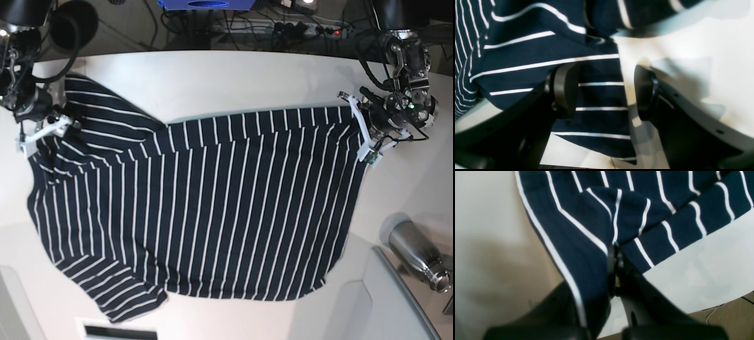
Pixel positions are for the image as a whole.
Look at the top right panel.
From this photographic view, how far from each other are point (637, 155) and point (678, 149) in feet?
0.294

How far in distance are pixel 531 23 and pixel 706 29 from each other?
0.138m

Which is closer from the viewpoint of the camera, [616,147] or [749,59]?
[749,59]

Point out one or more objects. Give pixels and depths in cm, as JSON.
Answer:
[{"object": "t-shirt", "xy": [595, 70], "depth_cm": 11.3}]

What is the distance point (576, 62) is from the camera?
4.40 inches

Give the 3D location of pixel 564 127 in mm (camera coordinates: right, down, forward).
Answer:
(-47, 49, 149)

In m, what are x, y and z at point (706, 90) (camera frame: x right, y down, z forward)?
(0.081, 0.005, 0.101)

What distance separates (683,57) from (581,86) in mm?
91

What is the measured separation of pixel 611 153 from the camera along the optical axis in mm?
150

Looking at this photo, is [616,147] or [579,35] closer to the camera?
[579,35]

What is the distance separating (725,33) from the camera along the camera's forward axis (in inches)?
3.39

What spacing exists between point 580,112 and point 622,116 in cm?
4.6

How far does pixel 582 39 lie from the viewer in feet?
0.335

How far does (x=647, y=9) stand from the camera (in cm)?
9.4

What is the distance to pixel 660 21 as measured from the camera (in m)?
0.096

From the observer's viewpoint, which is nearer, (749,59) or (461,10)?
(749,59)

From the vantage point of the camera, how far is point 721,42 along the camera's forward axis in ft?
0.290

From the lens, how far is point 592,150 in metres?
0.159
